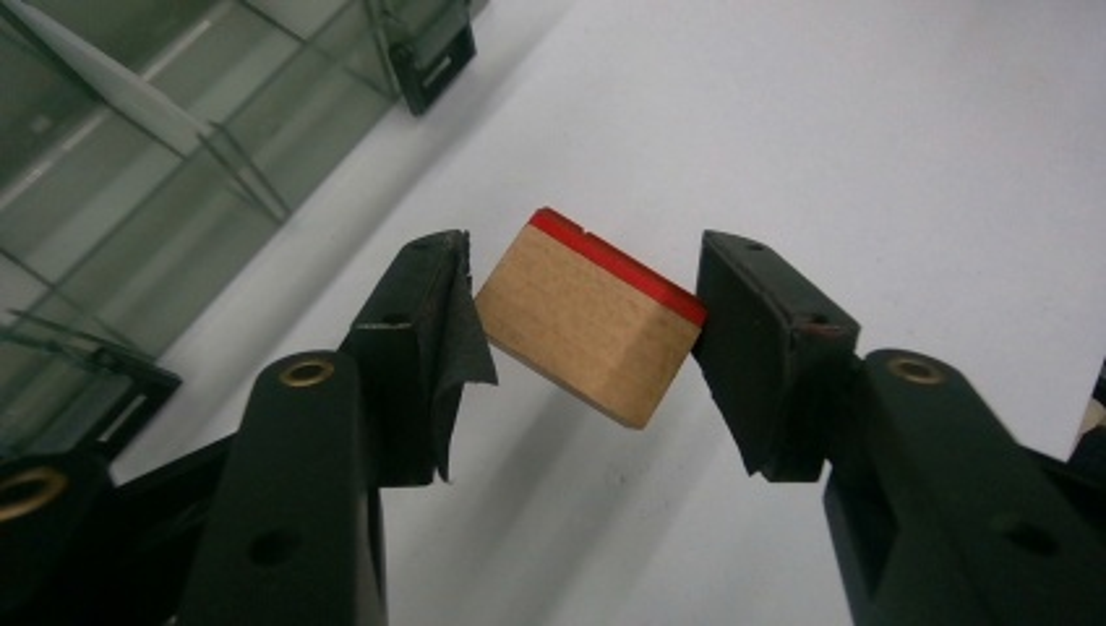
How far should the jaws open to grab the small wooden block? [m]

approx. 0.022 m

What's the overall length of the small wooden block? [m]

approx. 0.032 m

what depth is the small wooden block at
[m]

approx. 0.087 m

